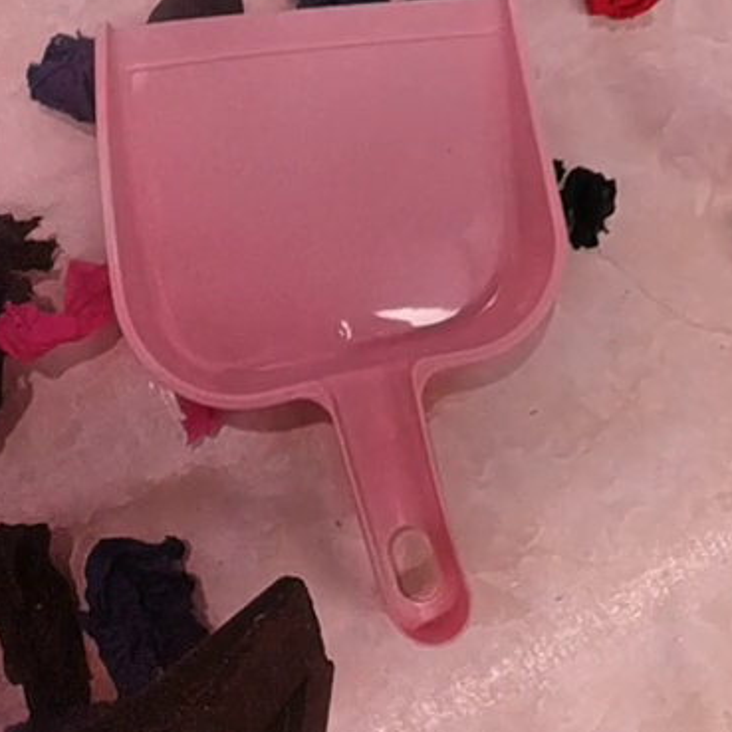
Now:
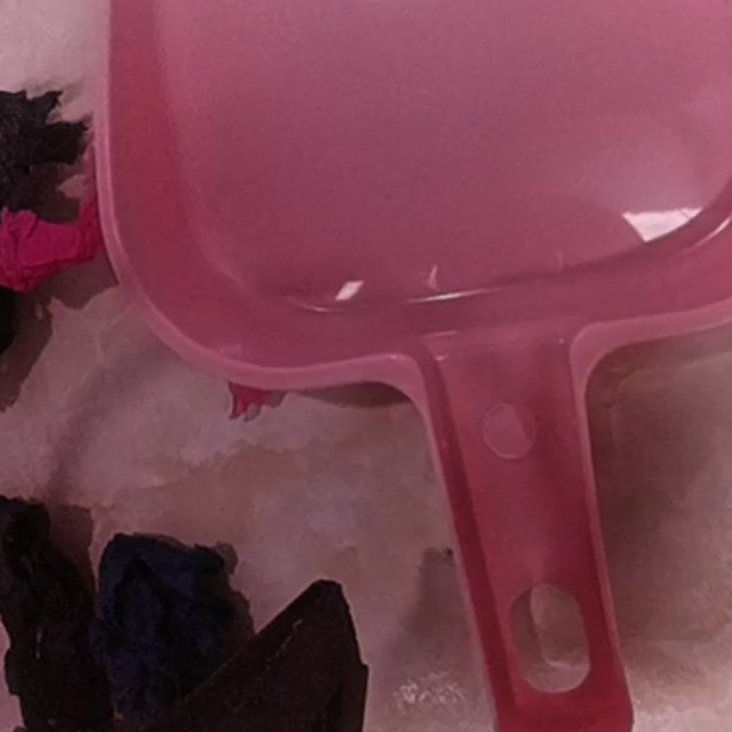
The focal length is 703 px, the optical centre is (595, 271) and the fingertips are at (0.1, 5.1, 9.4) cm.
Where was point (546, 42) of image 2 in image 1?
[380, 195]
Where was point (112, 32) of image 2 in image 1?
[110, 176]
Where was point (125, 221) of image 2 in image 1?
[129, 303]
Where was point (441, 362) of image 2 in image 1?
[334, 388]
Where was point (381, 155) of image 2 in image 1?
[283, 266]
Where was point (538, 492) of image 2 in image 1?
[400, 467]
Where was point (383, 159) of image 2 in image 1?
[284, 268]
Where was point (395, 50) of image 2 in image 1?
[287, 197]
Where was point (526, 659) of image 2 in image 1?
[401, 582]
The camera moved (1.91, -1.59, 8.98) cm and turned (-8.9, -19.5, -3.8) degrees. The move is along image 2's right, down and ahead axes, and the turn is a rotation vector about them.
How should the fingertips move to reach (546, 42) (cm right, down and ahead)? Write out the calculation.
Same point in image 1: (380, 195)
Lens distortion: too large to triangulate
Depth by eye ≈ 13.6 cm
Right of the camera ≈ -1.0 cm
Down from the camera ≈ -4.6 cm
From the fingertips = (right, down, depth) − fingertips = (-1.0, -4.6, 13.6) − (0.1, 5.1, 9.4) = (-1.1, -9.7, 4.2) cm
Between the fingers? no
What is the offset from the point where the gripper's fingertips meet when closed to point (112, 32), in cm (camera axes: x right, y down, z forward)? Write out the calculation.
Same point in image 1: (110, 176)
Lens distortion: noticeable, but triangulation still works here
With the camera's turn undone = (110, 176) rotated by (8.9, 19.5, 3.8) degrees = (405, 63)
Parallax in x = 405 − 112 = 293 px
Pixels from centre = 405 − 595 = -190 px
Depth = (focal length × move right − pixels from centre × move ahead) / parallax = (703 × 1.91 − (-190) × 8.98) / 293 = (1342.73 − (-1706.2)) / 293 = 3048.93 / 293 = 10.4 cm
Right of the camera ≈ -9.0 cm
Down from the camera ≈ -4.4 cm
From the fingertips = (right, down, depth) − fingertips = (-9.0, -4.4, 10.4) − (0.1, 5.1, 9.4) = (-9.1, -9.5, 1.0) cm
Between the fingers? no
